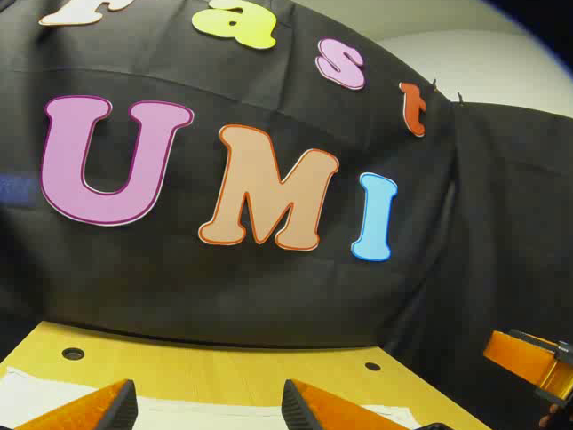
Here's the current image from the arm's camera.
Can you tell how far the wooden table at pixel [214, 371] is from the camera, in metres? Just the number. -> 0.523
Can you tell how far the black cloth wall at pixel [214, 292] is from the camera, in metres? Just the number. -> 0.608
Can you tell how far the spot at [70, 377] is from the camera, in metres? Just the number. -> 0.331
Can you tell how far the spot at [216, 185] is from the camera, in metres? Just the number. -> 0.574
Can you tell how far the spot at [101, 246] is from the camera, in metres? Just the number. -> 0.485
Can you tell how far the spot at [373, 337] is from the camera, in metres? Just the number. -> 0.825
